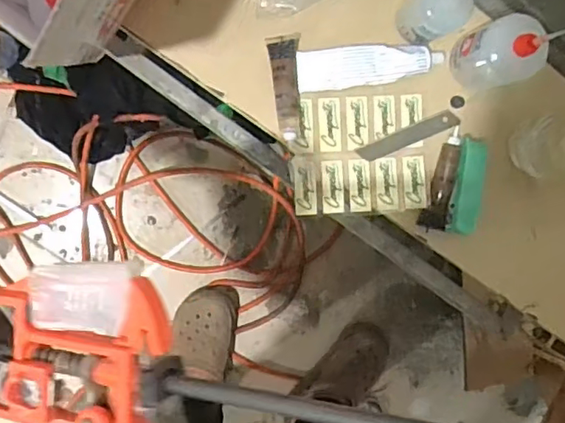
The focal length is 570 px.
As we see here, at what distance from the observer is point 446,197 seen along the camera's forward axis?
1.794 ft

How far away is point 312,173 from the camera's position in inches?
21.31

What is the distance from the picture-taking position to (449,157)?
21.35 inches

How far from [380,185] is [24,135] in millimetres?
705

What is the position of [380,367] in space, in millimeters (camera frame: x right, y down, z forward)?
(184, 291, 1072)

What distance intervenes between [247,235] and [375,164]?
20.98 inches

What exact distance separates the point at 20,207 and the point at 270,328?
1.644 ft

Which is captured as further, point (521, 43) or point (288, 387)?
point (288, 387)

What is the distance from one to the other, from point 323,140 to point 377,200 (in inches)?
3.05

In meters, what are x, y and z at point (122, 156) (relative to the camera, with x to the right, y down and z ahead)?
(-0.284, -0.098, 1.020)

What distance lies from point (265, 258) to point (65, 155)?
1.318 ft

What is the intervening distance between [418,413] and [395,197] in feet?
2.375

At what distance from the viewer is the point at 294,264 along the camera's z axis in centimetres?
106.2

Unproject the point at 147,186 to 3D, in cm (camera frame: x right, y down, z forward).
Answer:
(-24.2, -4.6, 102.8)

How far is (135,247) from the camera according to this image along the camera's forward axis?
41.04 inches

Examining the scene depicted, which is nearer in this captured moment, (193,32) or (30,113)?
(193,32)

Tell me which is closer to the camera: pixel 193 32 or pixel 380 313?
pixel 193 32

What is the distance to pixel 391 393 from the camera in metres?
1.127

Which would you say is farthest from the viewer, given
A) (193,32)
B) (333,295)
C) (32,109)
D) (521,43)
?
(333,295)

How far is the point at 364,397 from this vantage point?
1069 millimetres

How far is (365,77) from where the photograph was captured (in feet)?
1.711

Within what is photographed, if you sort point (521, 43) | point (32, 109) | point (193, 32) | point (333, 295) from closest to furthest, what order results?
point (521, 43) → point (193, 32) → point (32, 109) → point (333, 295)

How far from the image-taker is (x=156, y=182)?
1.029 m
